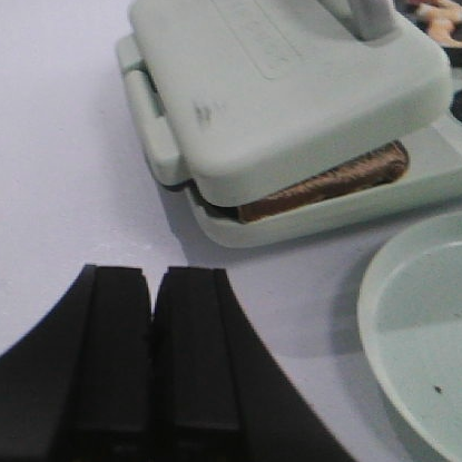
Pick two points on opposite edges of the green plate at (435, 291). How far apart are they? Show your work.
Real size: about 14.7 cm
Edge pixels: (434, 218), (434, 448)
Size in pixels = 448 - 218 = 230 px
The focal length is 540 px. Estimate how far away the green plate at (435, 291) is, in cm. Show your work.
Distance from the camera = focal length * real size / size in pixels = 540 * 14.7 / 230 = 34.5 cm
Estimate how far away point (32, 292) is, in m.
0.405
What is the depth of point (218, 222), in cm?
34.8
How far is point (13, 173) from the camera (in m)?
0.499
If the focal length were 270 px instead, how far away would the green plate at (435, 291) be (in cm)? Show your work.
Distance from the camera = focal length * real size / size in pixels = 270 * 14.7 / 230 = 17.3 cm
